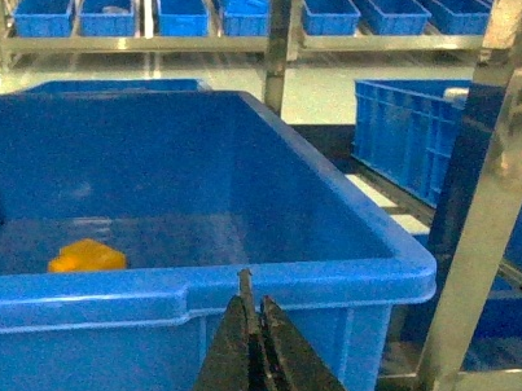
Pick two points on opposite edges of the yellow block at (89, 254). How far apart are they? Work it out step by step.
Real span ≈ 6.9 cm
Opposite edges: (55, 256), (123, 253)
Apparent span = √((123 − 55)² + (256 − 253)²) = 68 px
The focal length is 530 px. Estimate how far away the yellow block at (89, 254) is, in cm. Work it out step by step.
Depth = focal length × real span / apparent span = 530 × 6.9 / 68 = 53.8 cm
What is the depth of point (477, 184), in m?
0.344
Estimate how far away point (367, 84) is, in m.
1.022
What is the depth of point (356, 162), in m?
1.102
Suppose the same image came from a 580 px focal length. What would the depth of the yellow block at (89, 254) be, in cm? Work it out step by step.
Depth = focal length × real span / apparent span = 580 × 6.9 / 68 = 58.9 cm
